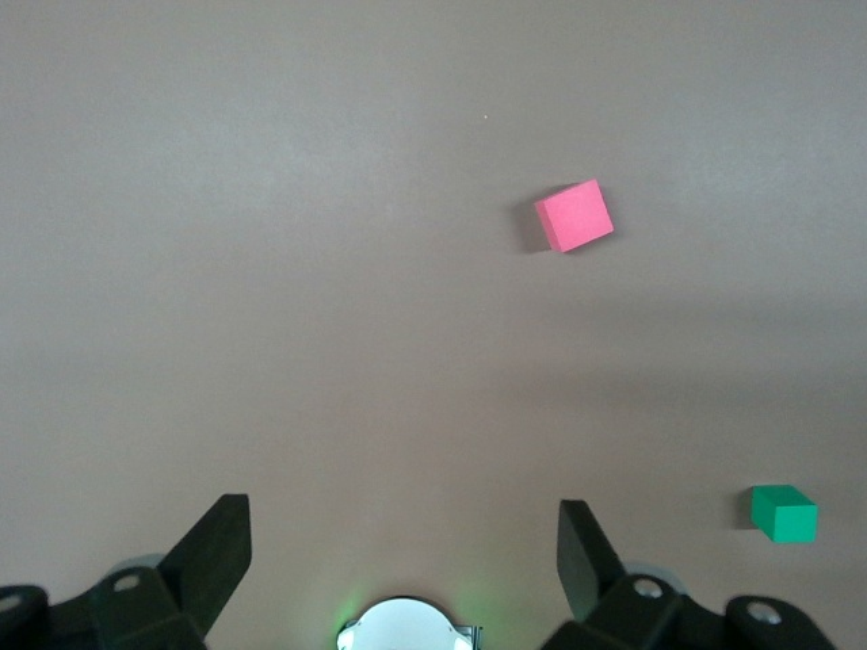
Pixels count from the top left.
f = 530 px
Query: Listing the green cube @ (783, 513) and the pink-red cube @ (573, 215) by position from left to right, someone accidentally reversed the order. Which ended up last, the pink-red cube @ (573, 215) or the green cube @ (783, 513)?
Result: the pink-red cube
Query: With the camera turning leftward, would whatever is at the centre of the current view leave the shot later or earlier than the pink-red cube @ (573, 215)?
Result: later
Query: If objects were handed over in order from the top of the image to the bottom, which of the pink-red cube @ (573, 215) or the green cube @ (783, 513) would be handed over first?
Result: the pink-red cube
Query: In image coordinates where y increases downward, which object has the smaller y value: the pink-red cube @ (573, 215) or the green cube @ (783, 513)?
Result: the pink-red cube
